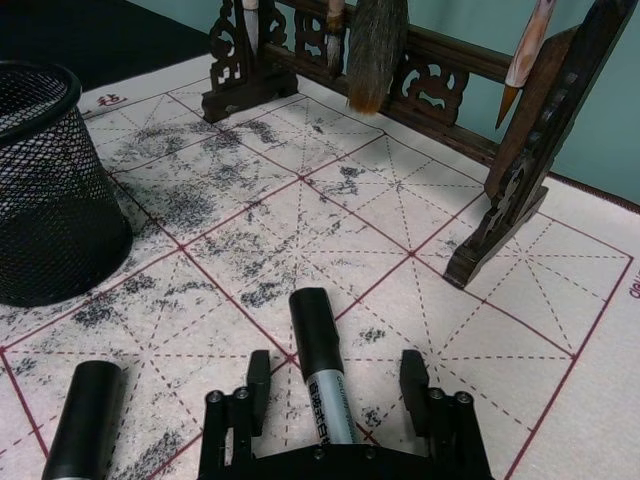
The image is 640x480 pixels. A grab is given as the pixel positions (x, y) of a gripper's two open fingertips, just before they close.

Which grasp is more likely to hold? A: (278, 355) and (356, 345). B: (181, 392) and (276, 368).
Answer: A

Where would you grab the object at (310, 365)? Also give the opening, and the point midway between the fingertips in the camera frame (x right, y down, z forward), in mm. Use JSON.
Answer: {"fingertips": [[276, 372], [364, 356]], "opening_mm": 43, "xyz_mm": [2, 60, 188]}

